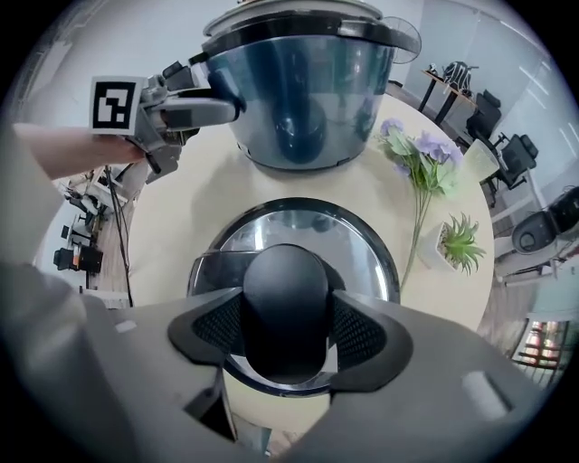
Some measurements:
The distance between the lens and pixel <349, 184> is 21.7 centimeters.
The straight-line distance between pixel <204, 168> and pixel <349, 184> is 31.0 centimeters.
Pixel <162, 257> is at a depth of 22.1 centimeters.
